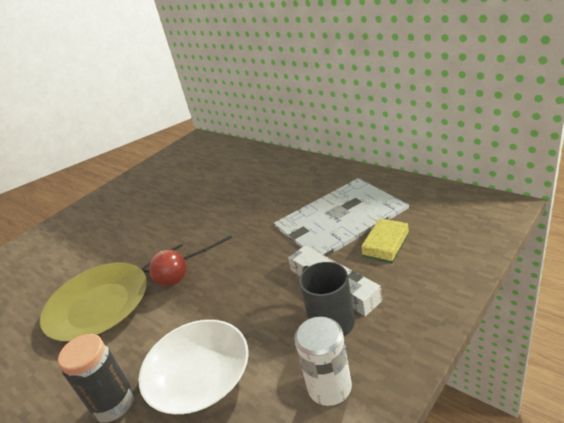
Operator: Find the real distance, not the image one, between the jar @ <96, 377> and the bowl @ <193, 367>.
Robot: It's about 161 millimetres.
Operator: Find the real distance, not the image one, between the surface at <504, 100> and the can @ <323, 360>.
Robot: It's about 629 millimetres.
Operator: Find the real distance, not the image one, between the surface at <129, 378> and the book @ <340, 217>.
Robot: It's about 528 millimetres.
